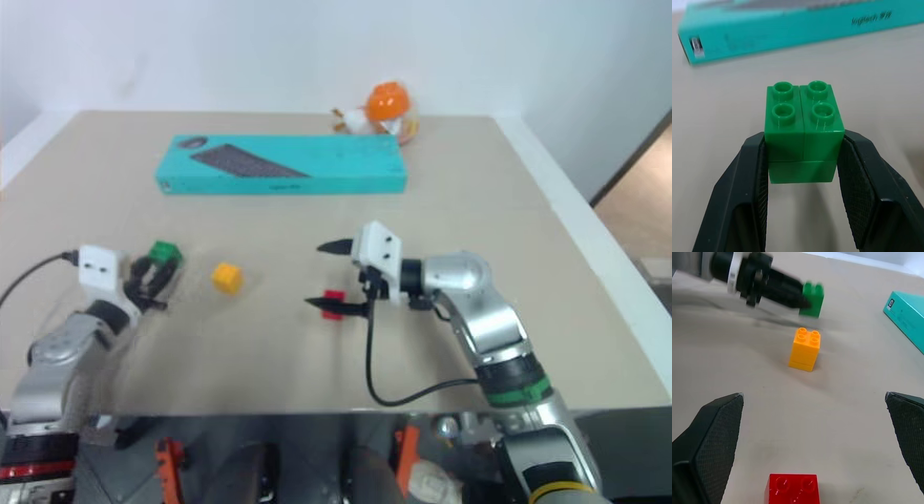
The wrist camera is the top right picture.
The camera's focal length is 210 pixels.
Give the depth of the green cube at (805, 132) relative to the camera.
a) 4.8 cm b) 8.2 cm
b
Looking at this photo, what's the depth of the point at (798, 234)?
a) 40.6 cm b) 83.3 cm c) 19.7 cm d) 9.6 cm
d
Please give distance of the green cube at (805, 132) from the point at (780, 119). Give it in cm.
1.1 cm.
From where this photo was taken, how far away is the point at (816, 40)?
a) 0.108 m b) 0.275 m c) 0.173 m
b
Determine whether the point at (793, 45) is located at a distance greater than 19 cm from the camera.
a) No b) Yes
b
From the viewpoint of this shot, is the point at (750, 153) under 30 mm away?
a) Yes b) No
b
